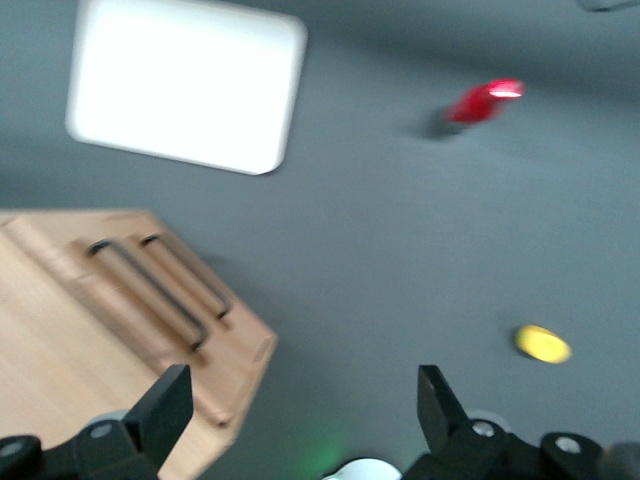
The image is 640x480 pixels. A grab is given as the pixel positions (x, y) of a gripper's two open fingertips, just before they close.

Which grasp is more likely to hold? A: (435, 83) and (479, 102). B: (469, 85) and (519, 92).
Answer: B

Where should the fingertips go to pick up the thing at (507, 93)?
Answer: [[478, 80], [498, 115]]

